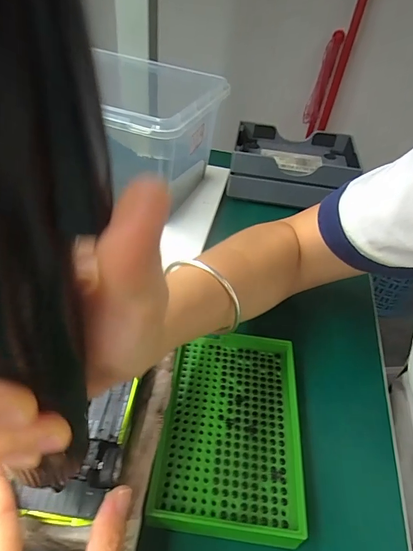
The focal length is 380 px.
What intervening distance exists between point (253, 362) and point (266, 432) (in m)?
0.057

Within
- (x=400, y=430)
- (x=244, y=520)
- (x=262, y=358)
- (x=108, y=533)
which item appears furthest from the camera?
(x=400, y=430)

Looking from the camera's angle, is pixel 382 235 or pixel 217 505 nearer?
pixel 217 505

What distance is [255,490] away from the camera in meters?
0.227

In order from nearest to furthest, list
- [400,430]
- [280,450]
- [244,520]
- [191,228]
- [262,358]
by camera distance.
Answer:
[244,520] → [280,450] → [262,358] → [400,430] → [191,228]

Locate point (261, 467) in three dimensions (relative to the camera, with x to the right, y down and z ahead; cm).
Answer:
(3.5, 12.3, 23.7)

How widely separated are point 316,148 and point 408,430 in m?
0.361

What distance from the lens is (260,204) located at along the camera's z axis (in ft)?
1.620

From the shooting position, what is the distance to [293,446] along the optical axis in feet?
0.827

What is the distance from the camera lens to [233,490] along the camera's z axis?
226 millimetres

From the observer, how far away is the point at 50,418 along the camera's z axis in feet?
0.364

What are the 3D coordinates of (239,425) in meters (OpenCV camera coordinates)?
(0.023, 0.103, 0.257)

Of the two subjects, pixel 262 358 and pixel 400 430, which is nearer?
pixel 262 358

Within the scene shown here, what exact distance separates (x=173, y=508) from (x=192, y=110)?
1.092 ft

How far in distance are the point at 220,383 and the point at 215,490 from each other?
0.076 meters

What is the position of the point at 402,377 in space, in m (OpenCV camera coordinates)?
(0.208, 0.108, 0.403)

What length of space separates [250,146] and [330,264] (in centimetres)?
28.0

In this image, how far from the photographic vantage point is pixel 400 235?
0.246m

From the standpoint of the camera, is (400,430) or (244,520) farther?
(400,430)

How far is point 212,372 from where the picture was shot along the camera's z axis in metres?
0.287

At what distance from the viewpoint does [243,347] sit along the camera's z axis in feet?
1.000

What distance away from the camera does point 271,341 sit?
0.302m

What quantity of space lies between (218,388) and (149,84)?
41.7 cm
